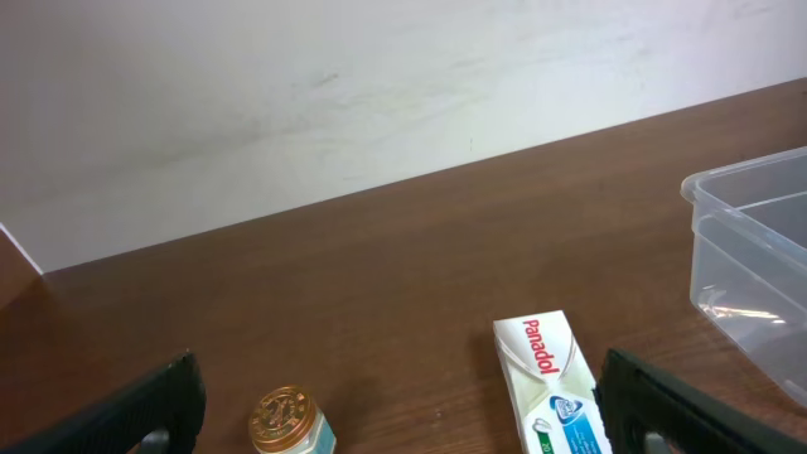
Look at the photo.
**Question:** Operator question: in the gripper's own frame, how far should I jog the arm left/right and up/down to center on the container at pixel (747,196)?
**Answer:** right: 9.2 inches, then down: 1.2 inches

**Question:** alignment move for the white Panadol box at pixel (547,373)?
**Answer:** right: 3.5 inches, then down: 4.6 inches

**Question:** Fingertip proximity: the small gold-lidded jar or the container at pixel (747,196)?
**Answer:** the small gold-lidded jar

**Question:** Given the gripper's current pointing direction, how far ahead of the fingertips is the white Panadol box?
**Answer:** 4.5 inches

